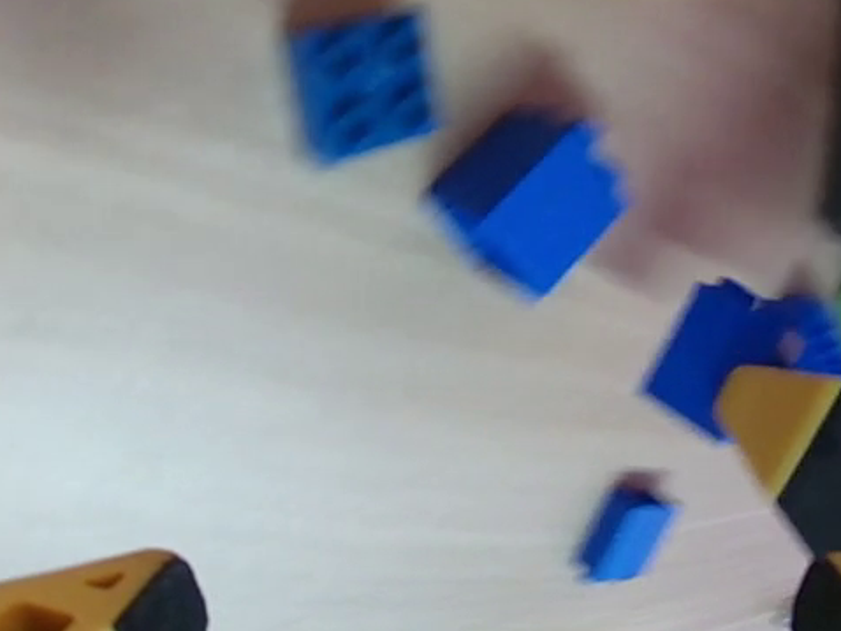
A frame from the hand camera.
[request] When the small blue lego @ (528,199) is spotted after the blue brick @ (358,72) during a straight side-to-side glance across the photo, toward which side, right or left, is the glance moving?
[reply] right
[request] Which way, right or left in the camera view, would the small blue lego @ (528,199) need to slide to close the horizontal gap with the blue brick @ (358,72)?
[reply] left
